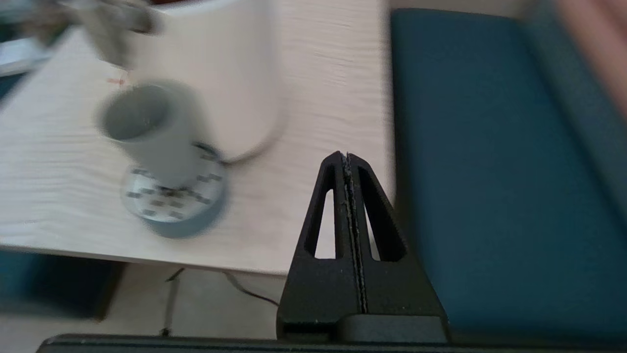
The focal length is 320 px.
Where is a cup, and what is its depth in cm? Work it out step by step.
Location: (144, 121)
Edge pixels: (134, 159), (182, 107)
Size in pixels = sqrt((182 - 134)^2 + (159 - 107)^2) = 71 px
Physical size: about 7.1 cm
Depth = focal length * physical size / size in pixels = 320 * 7.1 / 71 = 32.0 cm
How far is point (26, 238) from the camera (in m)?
0.401
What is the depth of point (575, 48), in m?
0.918
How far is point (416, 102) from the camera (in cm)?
94.3
